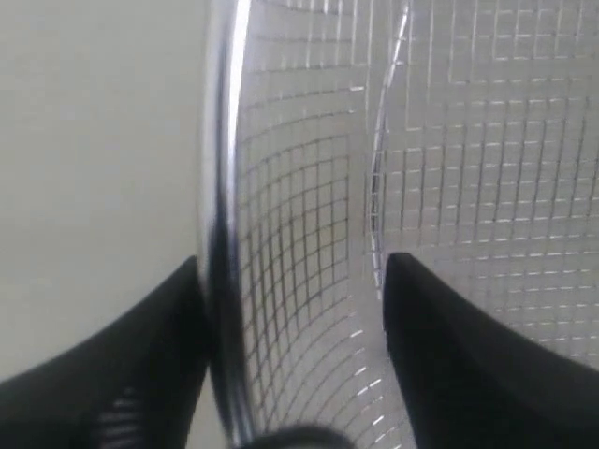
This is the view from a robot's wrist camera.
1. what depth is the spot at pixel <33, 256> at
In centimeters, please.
14.7
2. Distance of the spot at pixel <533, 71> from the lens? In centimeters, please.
14.8
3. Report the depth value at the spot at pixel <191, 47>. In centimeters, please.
13.8
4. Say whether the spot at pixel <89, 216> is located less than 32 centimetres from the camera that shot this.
Yep.
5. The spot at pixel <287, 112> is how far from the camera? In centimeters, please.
14.5
